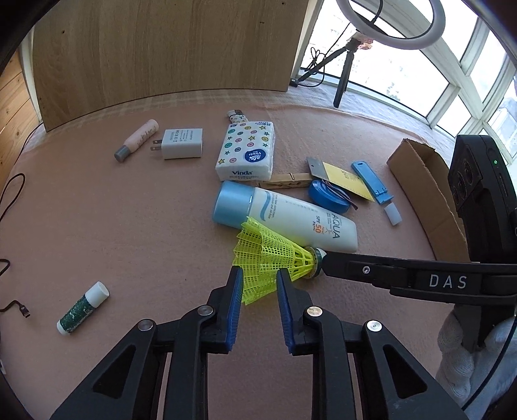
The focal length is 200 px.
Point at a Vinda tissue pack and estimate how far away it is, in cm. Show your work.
Pixel: (247, 152)
Opposite edges: (220, 150), (273, 151)
Apparent span = sqrt((273 - 220)**2 + (151 - 150)**2) = 53 px
Actual span ~ 5.4 cm
Depth = focal length * actual span / apparent span = 200 * 5.4 / 53 = 20.4 cm
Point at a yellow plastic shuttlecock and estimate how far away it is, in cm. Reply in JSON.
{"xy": [268, 258], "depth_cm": 13.1}
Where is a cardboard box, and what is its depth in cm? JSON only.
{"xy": [427, 194], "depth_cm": 22.6}
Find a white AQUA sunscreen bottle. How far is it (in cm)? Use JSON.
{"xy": [291, 219], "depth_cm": 16.7}
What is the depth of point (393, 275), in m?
0.09
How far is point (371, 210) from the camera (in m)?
0.23
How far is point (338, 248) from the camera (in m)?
0.18
